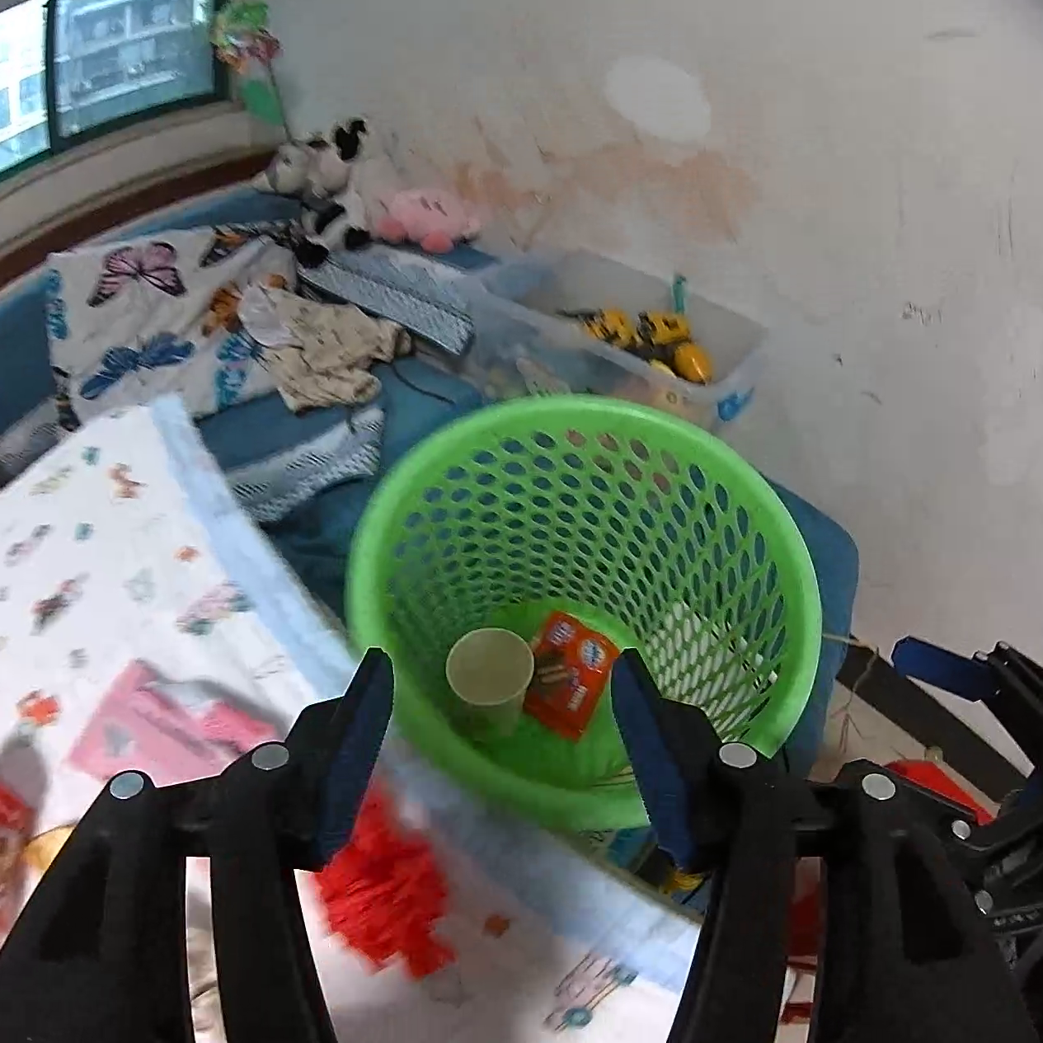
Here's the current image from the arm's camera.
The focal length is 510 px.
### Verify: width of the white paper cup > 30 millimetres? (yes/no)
yes

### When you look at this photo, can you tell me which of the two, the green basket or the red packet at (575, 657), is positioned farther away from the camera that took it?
the red packet

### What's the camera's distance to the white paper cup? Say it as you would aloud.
four hundred four millimetres

